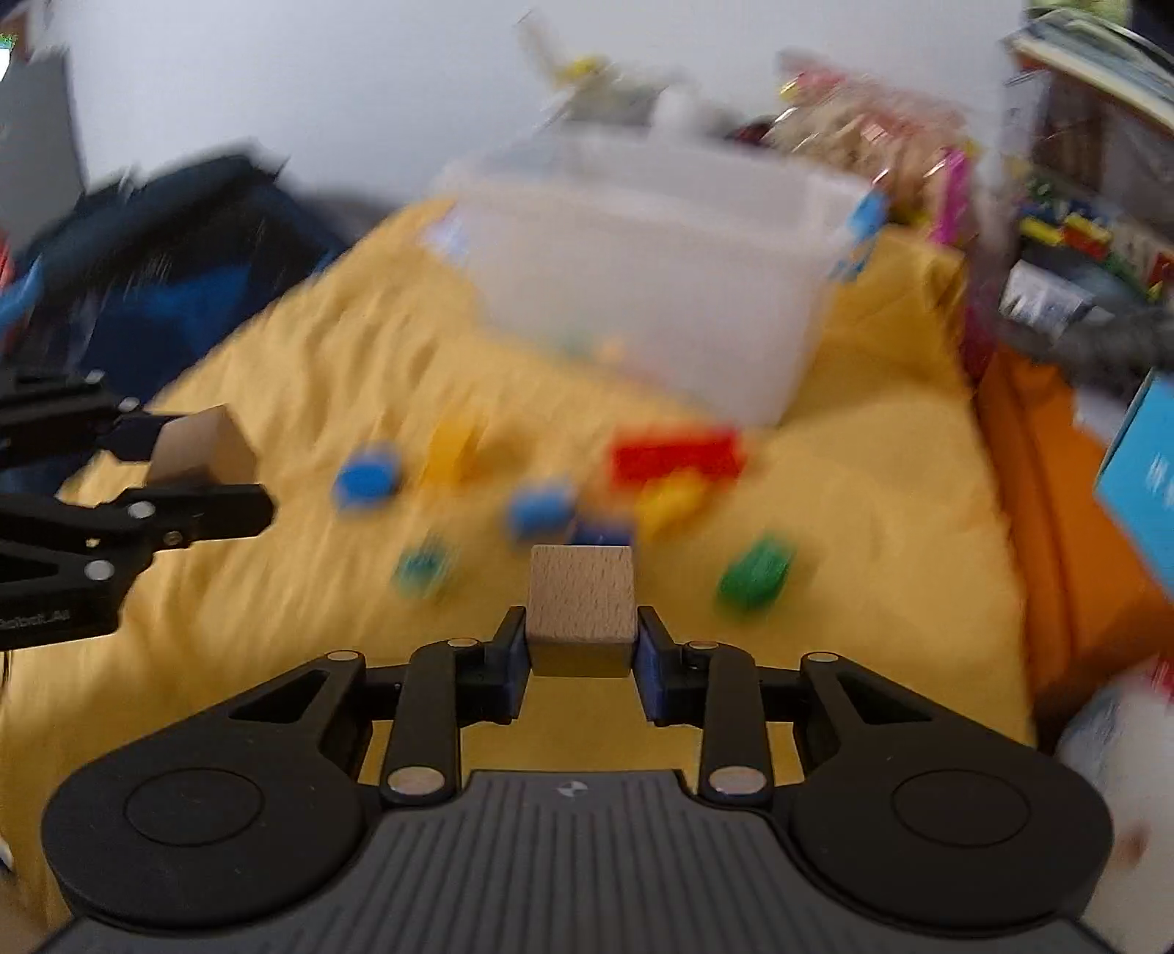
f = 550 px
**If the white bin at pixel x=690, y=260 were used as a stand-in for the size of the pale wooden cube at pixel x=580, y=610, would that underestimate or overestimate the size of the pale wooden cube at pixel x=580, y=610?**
overestimate

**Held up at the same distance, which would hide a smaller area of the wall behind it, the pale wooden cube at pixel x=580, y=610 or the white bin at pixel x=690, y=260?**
the pale wooden cube

